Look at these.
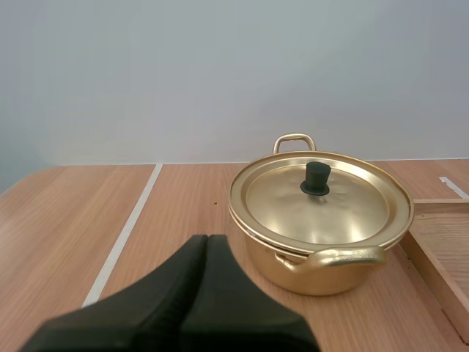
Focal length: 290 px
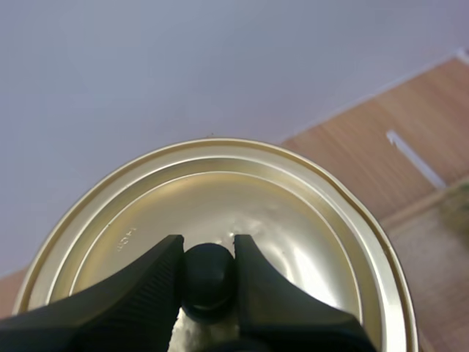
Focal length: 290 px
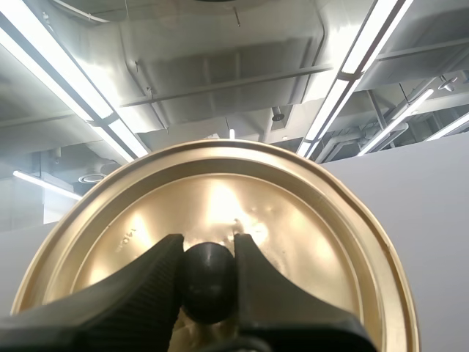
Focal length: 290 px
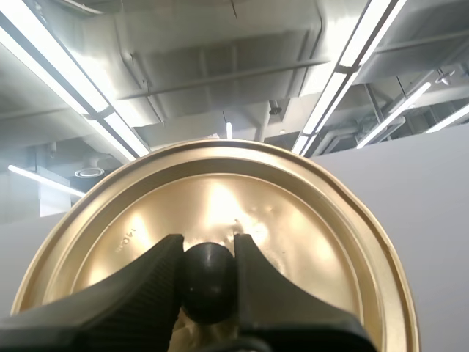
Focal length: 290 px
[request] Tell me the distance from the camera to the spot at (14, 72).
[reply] 180.7 cm.
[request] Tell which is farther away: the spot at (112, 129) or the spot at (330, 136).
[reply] The spot at (330, 136).
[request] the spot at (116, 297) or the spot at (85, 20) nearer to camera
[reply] The spot at (116, 297).
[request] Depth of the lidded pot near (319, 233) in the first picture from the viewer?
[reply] 22.7 cm.
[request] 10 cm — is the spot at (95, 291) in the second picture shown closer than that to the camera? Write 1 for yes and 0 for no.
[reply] 1
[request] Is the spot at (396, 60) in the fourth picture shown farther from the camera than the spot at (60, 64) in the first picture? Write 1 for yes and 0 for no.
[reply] 1
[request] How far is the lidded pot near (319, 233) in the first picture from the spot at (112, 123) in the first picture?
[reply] 37.6 cm.
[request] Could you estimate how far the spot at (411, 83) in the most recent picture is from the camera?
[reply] 347.0 cm.
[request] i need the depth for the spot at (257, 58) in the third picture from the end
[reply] 34.2 cm.
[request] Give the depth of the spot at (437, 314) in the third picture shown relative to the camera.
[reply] 31.2 cm.
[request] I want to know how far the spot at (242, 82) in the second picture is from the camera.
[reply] 35.2 cm.
